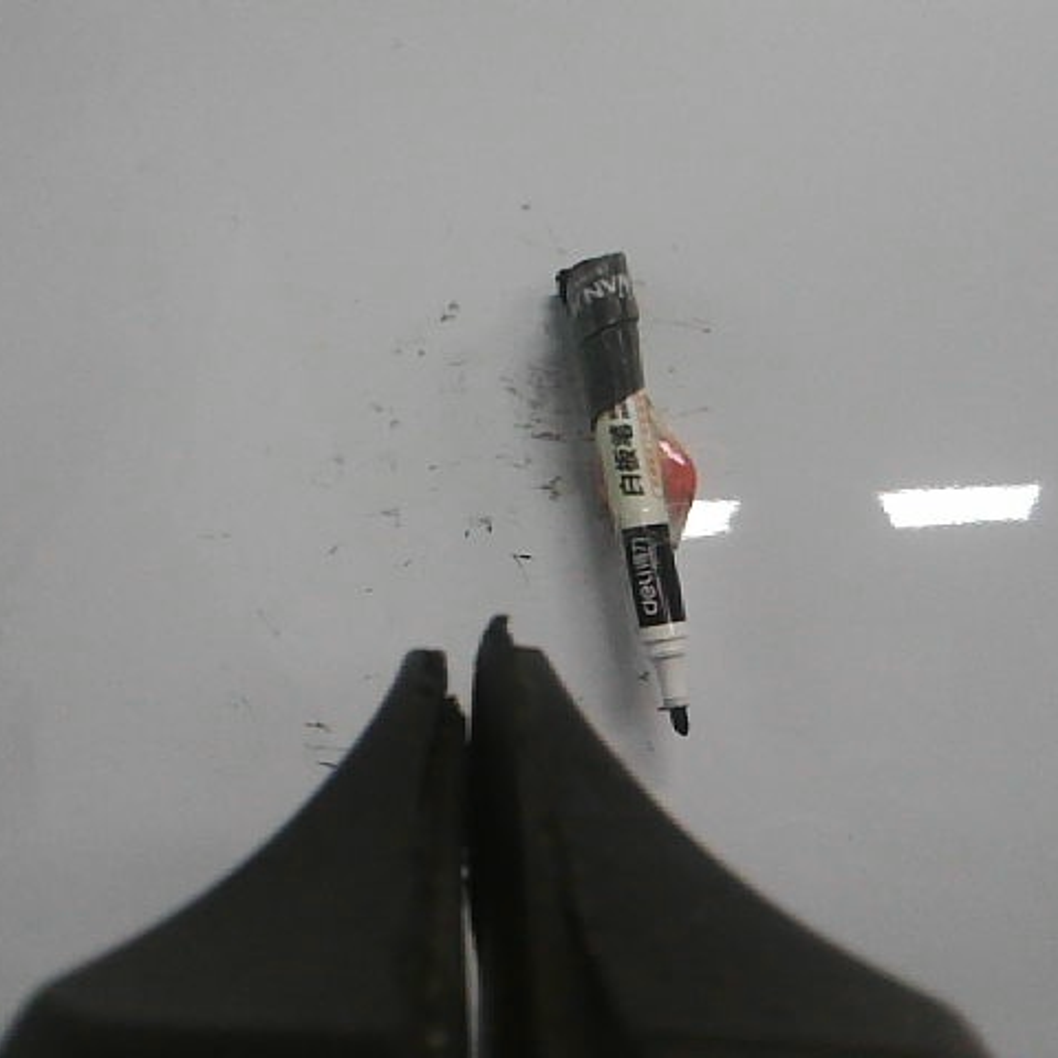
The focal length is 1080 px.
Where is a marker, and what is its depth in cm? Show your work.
Location: (631, 497)
Opposite edges: (589, 261), (687, 682)
Size in the image = sqrt((687 - 589)**2 + (682 - 261)**2) = 432 px
Real size ~ 12.3 cm
Distance = focal length * real size / size in the image = 1080 * 12.3 / 432 = 30.8 cm
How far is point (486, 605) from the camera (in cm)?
32.9
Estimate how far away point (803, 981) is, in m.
0.06
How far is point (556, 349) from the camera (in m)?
0.34
